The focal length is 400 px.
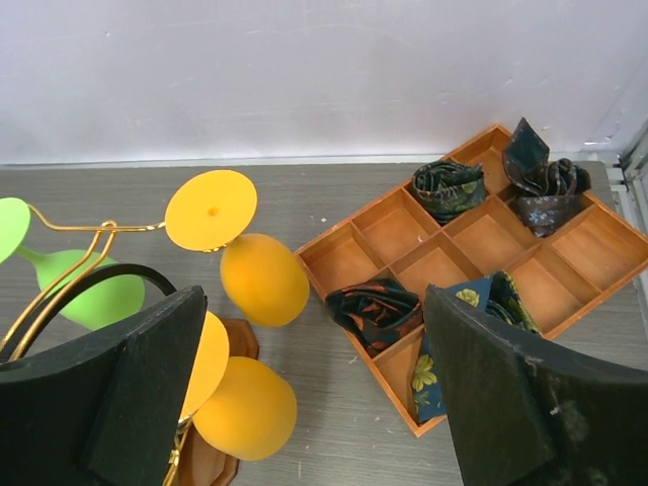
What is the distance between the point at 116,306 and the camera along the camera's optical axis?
0.45 m

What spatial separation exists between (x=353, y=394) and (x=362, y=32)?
428 mm

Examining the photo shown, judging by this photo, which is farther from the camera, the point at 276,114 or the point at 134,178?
the point at 134,178

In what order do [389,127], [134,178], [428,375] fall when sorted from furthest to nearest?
[134,178]
[389,127]
[428,375]

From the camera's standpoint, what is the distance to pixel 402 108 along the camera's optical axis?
1.832 feet

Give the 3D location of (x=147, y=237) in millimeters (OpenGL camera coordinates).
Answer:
(-276, 16, -640)

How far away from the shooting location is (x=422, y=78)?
1.673 feet

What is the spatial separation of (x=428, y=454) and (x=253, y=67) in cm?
52.0

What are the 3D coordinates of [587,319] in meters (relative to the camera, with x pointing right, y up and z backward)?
(0.315, -0.084, -0.461)

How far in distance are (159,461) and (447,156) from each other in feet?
1.72

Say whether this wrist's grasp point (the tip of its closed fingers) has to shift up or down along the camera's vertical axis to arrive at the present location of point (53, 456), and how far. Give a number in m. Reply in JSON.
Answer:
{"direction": "down", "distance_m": 0.018}

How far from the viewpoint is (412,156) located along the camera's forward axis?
2.049 feet

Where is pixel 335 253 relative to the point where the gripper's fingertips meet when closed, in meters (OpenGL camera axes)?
(0.026, 0.009, -0.408)

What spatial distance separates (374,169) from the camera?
621 mm

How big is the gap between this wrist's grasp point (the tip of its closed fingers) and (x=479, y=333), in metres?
0.07

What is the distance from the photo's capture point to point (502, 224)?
1.721 ft

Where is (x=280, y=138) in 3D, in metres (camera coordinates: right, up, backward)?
(-0.061, 0.177, -0.644)

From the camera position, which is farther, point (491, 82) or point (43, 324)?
point (491, 82)

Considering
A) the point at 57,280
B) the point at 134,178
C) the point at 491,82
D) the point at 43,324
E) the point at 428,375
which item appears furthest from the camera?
the point at 134,178

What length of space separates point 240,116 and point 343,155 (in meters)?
0.17

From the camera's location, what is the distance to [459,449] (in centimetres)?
11.4

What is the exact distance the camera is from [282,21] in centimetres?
46.8

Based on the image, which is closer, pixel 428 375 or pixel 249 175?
pixel 428 375

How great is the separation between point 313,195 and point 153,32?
30.4 centimetres

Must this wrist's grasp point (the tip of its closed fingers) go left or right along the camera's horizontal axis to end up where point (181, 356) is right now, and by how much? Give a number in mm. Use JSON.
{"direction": "left", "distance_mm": 41}

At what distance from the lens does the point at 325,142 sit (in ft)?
2.10

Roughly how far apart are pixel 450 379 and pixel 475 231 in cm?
45.1
